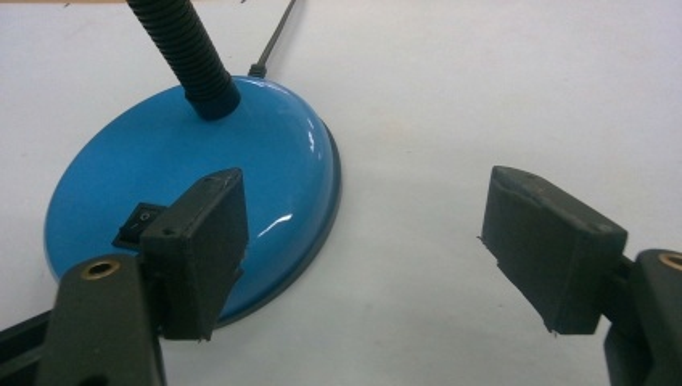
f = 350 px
1. Find the distance between the spot at (272, 140) and the camera.
16.2 centimetres
2. Camera-to-spot at (222, 262) range?
8.2 centimetres
3. Let me know the depth of the spot at (402, 139).
18.4 centimetres
4. Tell me the distance between the spot at (272, 140) and the spot at (222, 262).
8.9 centimetres
5. Farther one, the spot at (304, 50) or the spot at (640, 296)?
The spot at (304, 50)
6. the depth at the spot at (308, 367)?
12.8 centimetres
7. Say the depth of the spot at (406, 121).
19.1 centimetres
